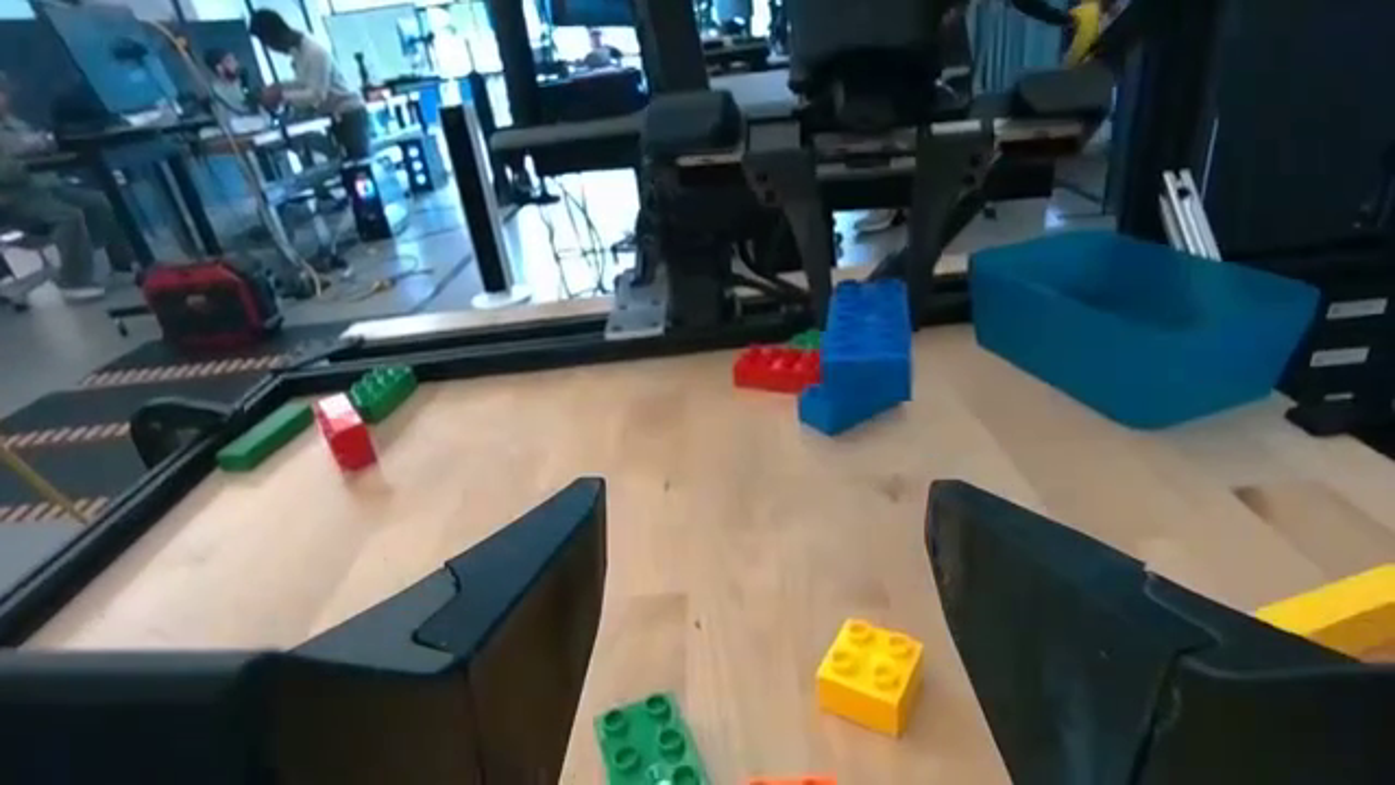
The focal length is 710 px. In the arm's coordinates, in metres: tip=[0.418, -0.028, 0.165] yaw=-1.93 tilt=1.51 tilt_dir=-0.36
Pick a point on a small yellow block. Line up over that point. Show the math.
Small yellow block: pixel (868, 668)
Going straight down, the gripper lands: below the picture
Gap right in the picture ≈ 0.035 m
Gap up in the picture ≈ 0.111 m
Picture right, in the arm's axes = (cos(yaw), sin(yaw)) = (cos(-1.93), sin(-1.93)) = (-0.352, -0.936)
Picture up, in the arm's axes = (-sin(yaw), cos(yaw)) = (0.936, -0.352)
Move = gap right · picture right + gap up · picture up = 0.035 · (-0.352, -0.936) + 0.111 · (0.936, -0.352) = (0.092, -0.072) m
New position = tip + move = (0.418, -0.028) + (0.092, -0.072) = (0.510, -0.100) m
Distance to move = √(0.092² + (-0.072)²) = 0.117 m
Lined up already (within 0.02 m)? 0.117 ≥ 0.02, so no
